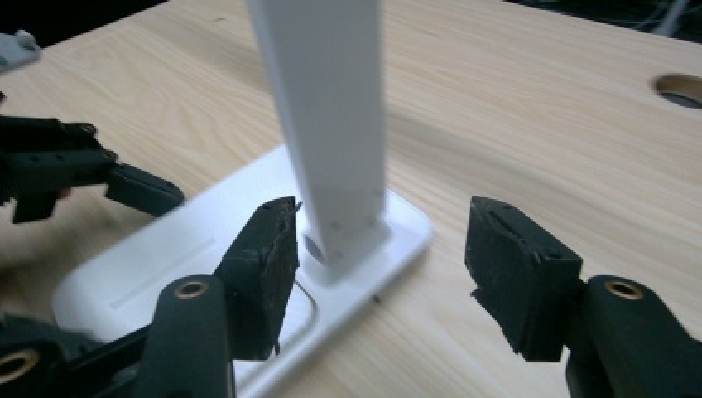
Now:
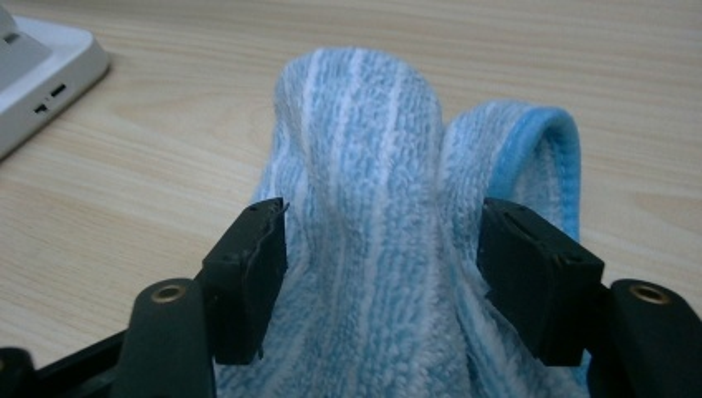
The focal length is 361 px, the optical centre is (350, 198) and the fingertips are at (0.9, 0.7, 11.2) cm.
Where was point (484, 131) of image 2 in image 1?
out of view
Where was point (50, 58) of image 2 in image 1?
[392, 242]
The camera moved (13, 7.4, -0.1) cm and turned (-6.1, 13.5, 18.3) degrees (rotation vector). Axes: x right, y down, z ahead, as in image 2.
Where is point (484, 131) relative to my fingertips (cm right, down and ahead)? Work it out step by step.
Same point in image 1: out of view, so can't triangulate
Estimated depth ≈ 11.9 cm
Right of the camera = (x − centre x) × depth / focal length = (484 − 350) × 11.9 / 361 = 4.4 cm
Down from the camera = (y − centre y) × depth / focal length = (131 − 198) × 11.9 / 361 = -2.2 cm
Offset = (right, down, depth) − fingertips = (4.4, -2.2, 11.9) − (0.9, 0.7, 11.2) = (3.5, -2.9, 0.7) cm
Would closing now pinch that exact spot? no
